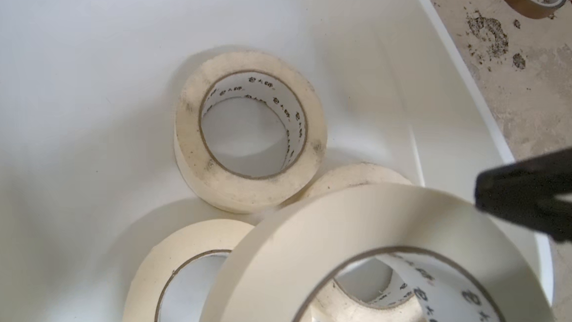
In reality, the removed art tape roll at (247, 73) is 112mm wide.
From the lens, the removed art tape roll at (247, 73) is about 253mm away.
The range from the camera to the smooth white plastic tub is 259mm.
